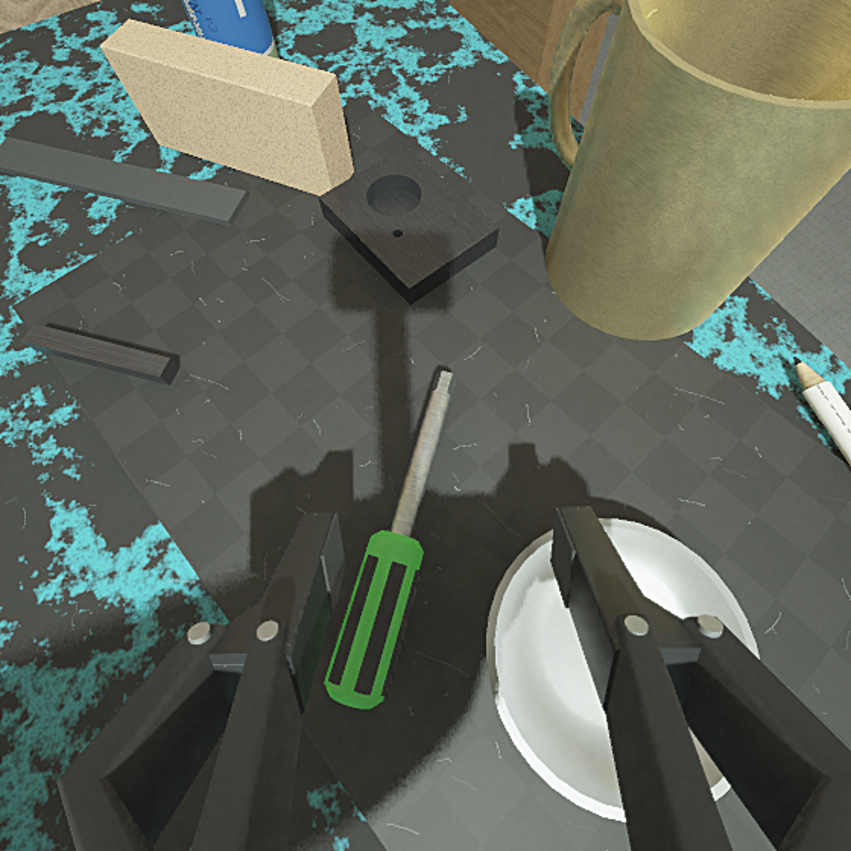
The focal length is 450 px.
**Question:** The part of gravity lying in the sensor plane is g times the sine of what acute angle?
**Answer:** 22 degrees

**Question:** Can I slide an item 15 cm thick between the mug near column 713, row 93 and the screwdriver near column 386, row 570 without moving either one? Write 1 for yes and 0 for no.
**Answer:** 0

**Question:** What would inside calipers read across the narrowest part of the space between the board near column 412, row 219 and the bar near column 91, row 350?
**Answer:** 11 cm

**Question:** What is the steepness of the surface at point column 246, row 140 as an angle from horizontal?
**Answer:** 90 degrees

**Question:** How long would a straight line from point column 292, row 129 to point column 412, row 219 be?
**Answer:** 7 cm

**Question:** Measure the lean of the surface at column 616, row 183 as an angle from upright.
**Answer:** 0 degrees

